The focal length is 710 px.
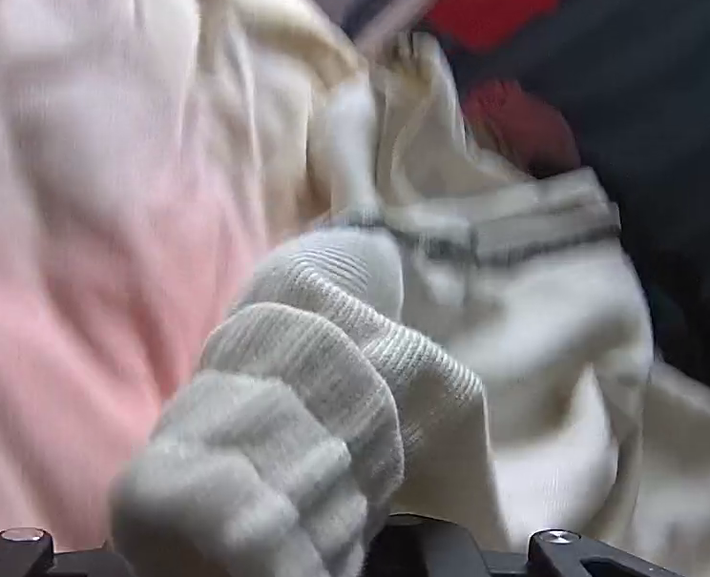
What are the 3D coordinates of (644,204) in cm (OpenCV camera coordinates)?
(71.4, -20.9, 164.6)

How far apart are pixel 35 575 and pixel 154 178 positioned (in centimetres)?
22.7

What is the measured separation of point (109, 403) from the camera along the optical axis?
211 mm

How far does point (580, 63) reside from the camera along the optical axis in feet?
4.95

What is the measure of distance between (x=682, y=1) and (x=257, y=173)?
142.5 centimetres

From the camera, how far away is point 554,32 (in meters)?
1.47

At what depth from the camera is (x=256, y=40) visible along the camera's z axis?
43.3cm

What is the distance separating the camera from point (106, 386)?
215 mm

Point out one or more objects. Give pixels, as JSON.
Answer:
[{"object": "garment", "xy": [523, 273]}]

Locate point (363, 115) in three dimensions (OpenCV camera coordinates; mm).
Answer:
(6, -114, 461)

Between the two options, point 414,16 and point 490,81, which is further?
point 490,81

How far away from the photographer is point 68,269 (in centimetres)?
22.9

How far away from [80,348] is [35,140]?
0.09 meters

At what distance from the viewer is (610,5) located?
142.5 centimetres

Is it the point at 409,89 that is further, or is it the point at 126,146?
the point at 409,89

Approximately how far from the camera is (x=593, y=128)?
5.203 feet

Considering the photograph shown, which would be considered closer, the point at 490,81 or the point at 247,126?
the point at 247,126

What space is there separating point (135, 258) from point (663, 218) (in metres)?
1.65
